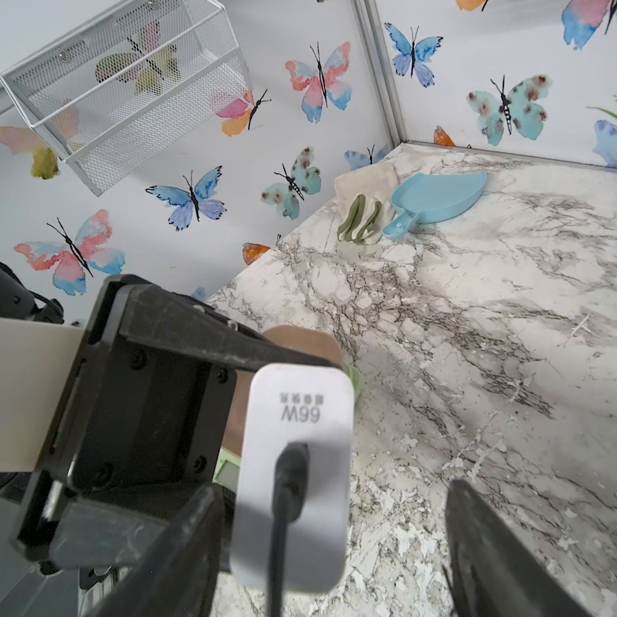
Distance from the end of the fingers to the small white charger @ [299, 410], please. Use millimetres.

28 millimetres from the fingertips.

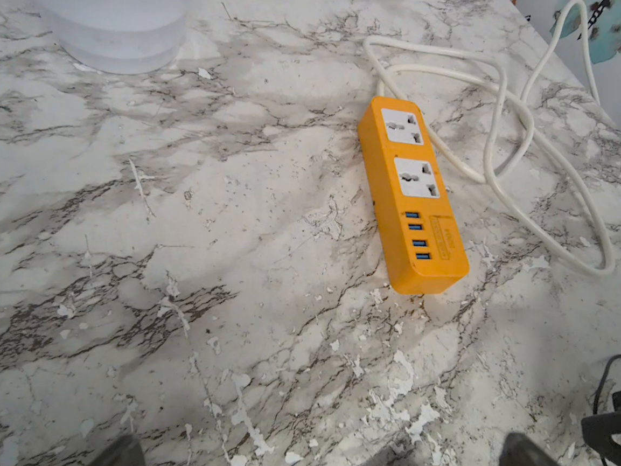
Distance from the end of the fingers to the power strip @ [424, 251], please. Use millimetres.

181 millimetres from the fingertips.

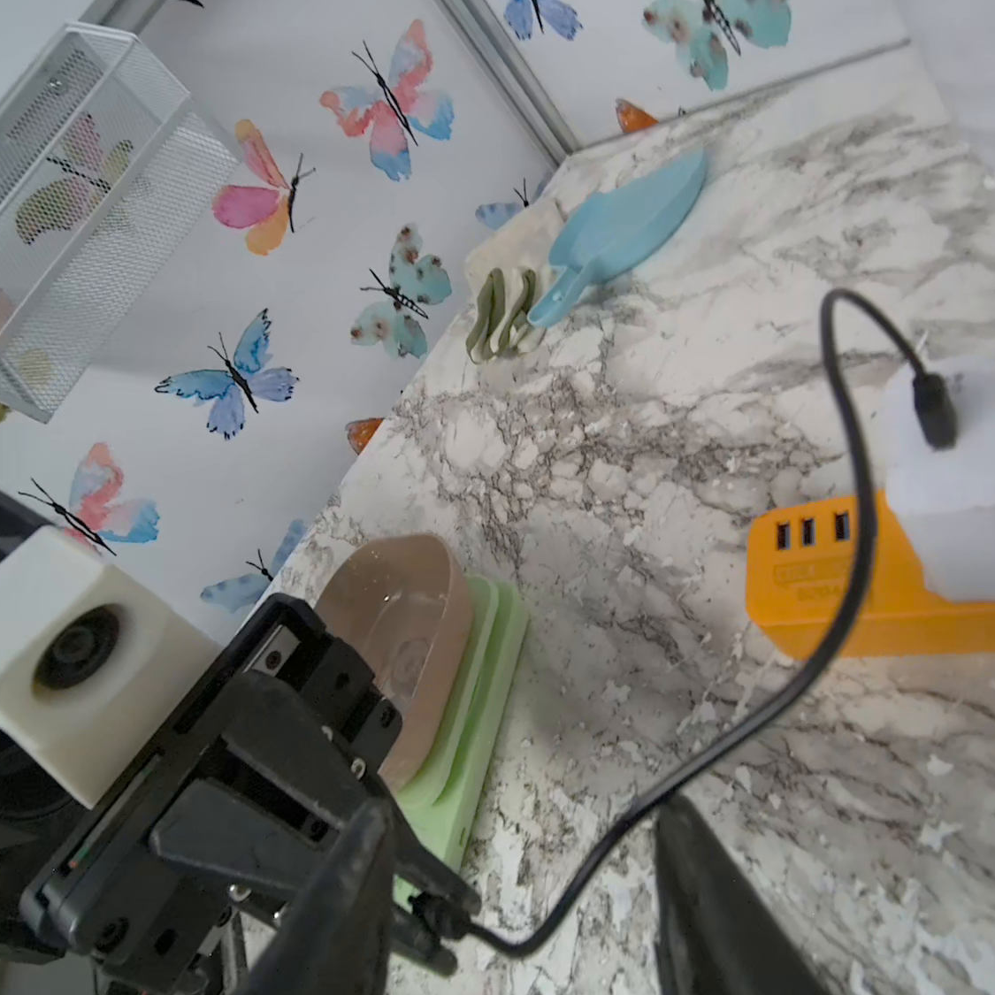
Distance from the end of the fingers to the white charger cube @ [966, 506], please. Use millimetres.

140 millimetres from the fingertips.

